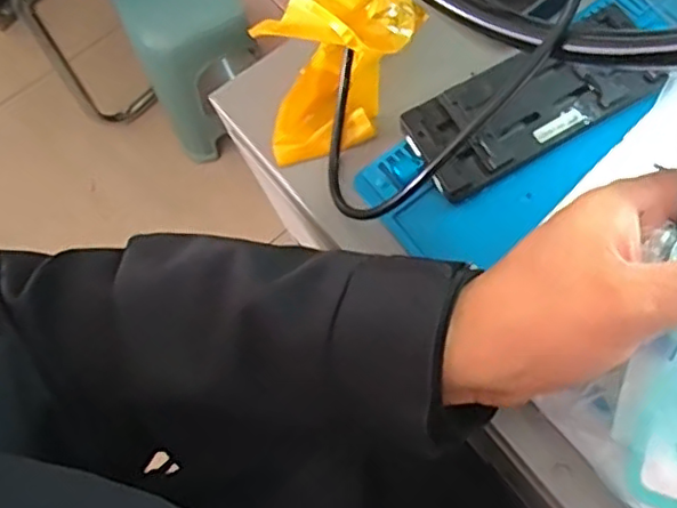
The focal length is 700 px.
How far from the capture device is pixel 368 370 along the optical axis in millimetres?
277

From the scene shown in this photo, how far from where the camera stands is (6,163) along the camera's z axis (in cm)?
133.6

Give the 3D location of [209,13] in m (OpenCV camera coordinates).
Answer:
(-0.200, -0.383, 1.093)

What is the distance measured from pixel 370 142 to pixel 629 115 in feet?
0.502

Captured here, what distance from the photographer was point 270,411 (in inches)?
12.13

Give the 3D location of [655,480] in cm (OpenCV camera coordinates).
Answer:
(11.7, 8.1, 25.4)

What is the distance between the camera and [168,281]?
32.4 centimetres

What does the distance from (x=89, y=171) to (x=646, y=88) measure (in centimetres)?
119.3

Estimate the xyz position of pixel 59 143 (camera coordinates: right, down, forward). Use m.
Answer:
(-0.501, -0.212, 1.336)

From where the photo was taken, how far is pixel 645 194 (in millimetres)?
264

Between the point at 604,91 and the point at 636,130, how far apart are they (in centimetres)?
3.3

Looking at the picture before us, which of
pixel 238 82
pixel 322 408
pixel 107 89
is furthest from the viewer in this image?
pixel 107 89

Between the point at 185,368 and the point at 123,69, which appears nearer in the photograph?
the point at 185,368

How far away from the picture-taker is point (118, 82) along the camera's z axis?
135.6cm

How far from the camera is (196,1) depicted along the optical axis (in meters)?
1.098

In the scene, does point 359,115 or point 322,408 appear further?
point 359,115

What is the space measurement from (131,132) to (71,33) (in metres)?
0.250

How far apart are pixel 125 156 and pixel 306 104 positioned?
1.051 m

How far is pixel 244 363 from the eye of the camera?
0.300 meters

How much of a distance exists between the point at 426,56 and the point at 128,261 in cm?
22.5

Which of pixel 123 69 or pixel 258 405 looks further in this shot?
pixel 123 69

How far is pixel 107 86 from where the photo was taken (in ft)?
4.463

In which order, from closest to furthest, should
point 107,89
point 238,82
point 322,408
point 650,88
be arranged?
point 322,408 < point 650,88 < point 238,82 < point 107,89
